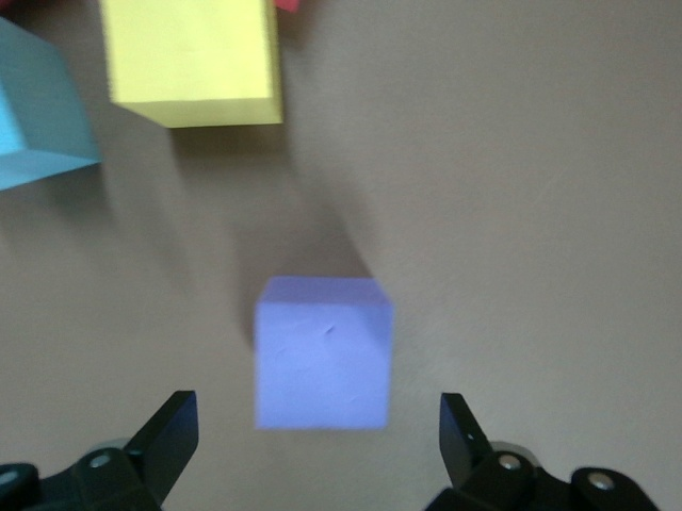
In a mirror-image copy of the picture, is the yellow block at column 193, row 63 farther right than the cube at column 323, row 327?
yes

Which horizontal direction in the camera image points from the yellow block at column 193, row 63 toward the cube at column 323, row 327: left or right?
right

